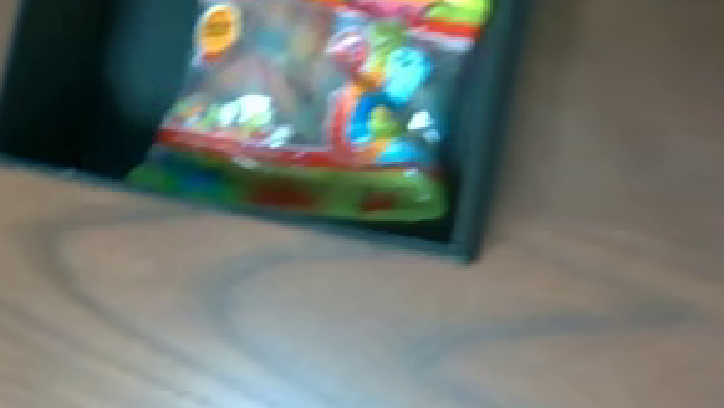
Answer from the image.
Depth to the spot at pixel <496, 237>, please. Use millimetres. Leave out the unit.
354
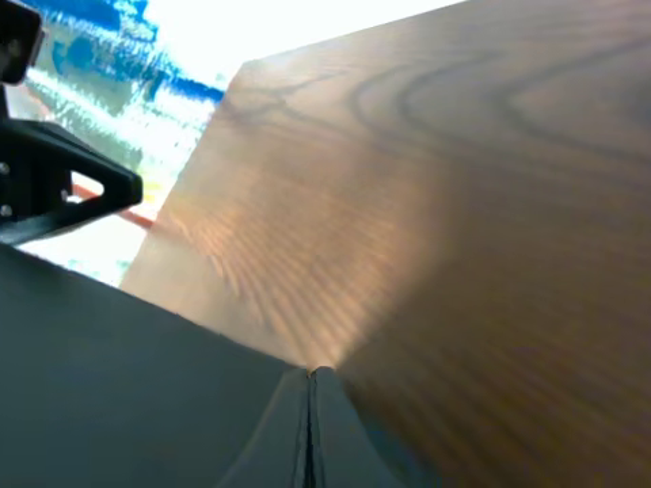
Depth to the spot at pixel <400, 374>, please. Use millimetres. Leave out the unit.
281
